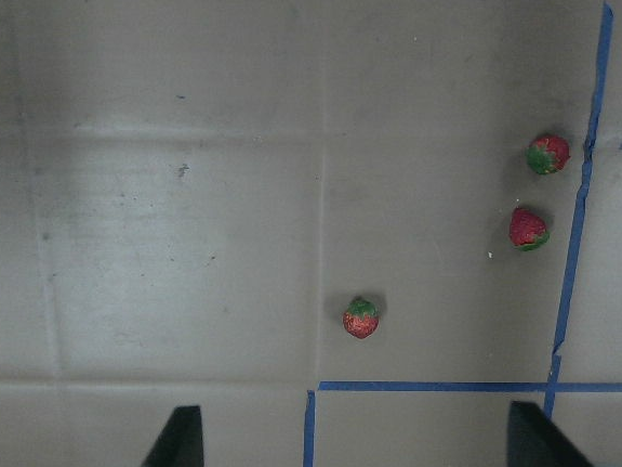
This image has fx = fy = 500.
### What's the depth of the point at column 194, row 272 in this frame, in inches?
18 in.

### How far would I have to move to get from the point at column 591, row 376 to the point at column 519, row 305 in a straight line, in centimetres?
About 11 cm apart.

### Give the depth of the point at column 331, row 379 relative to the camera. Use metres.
The camera is 0.49 m from the point at column 331, row 379.

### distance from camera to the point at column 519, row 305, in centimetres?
Its depth is about 47 cm.

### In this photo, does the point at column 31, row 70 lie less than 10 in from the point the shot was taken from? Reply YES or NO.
NO

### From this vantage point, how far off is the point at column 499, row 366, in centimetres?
It's roughly 49 cm from the lens.

